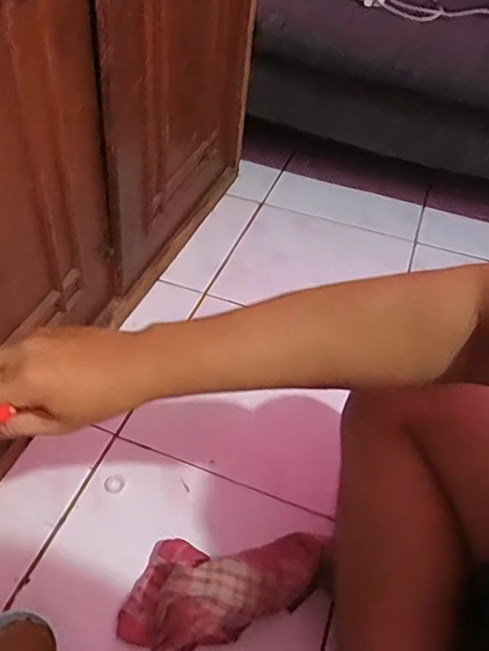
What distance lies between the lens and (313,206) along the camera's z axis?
3.681 ft

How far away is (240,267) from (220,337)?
0.534 m

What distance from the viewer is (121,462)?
26.82 inches

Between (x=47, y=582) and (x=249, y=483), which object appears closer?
(x=47, y=582)

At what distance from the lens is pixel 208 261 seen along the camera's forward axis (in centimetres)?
92.9

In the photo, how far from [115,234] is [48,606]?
449mm

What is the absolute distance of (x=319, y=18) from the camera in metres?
1.078

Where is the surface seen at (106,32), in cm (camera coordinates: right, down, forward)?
(-14.8, -31.2, 58.0)

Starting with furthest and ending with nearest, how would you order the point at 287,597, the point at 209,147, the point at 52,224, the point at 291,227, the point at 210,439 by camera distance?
the point at 291,227 → the point at 209,147 → the point at 210,439 → the point at 52,224 → the point at 287,597

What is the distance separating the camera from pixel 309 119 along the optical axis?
1.042 metres

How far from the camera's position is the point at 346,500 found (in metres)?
0.512

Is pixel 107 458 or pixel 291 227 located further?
pixel 291 227

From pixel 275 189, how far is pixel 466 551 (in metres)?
0.822

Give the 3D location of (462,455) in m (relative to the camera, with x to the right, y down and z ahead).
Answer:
(0.176, 0.105, 0.479)

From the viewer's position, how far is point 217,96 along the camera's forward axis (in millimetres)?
1001

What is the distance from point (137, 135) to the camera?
705mm

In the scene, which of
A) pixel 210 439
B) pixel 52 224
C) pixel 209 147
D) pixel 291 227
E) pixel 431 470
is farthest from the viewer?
pixel 291 227

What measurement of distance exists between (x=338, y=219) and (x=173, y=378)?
0.790 meters

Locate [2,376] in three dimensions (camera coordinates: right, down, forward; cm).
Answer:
(-15.5, 3.2, 35.2)

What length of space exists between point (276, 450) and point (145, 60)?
1.618 feet

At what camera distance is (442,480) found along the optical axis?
487 millimetres

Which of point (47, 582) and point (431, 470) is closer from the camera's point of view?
point (431, 470)

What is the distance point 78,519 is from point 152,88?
52.1 cm
